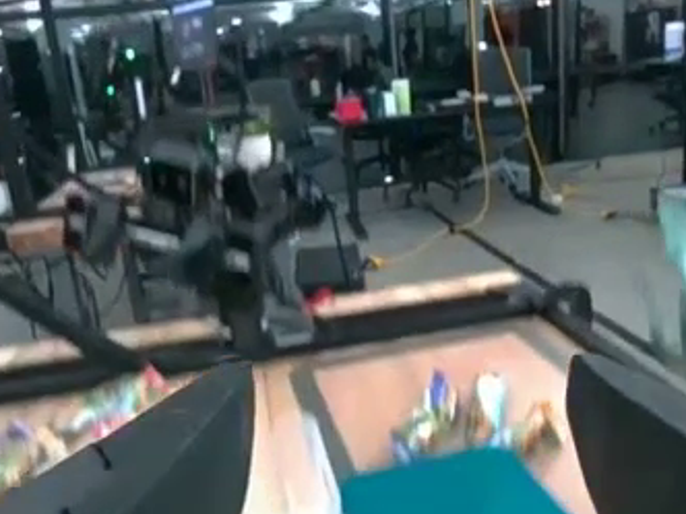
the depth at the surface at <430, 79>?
4.67 meters
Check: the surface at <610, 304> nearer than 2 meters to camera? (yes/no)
No
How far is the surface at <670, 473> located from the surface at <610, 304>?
3.05 meters
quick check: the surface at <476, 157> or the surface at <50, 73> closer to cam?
The surface at <50, 73>
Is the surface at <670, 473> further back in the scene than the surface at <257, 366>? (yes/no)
No
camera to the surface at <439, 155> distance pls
4.79 meters
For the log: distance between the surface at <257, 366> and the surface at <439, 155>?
4.16 meters
